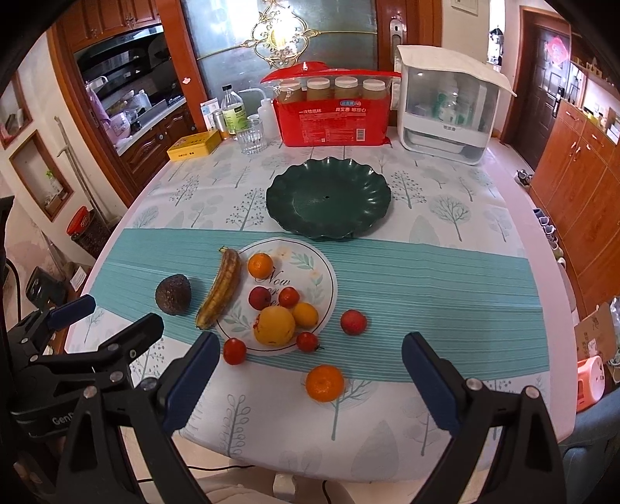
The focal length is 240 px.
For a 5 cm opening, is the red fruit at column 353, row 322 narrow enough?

Yes.

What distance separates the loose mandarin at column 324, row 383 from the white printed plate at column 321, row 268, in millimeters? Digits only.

182

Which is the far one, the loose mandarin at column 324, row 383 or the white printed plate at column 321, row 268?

white printed plate

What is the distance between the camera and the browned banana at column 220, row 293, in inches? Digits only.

13.0

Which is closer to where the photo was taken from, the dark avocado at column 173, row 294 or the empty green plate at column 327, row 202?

dark avocado

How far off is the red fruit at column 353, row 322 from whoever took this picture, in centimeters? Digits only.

28.8

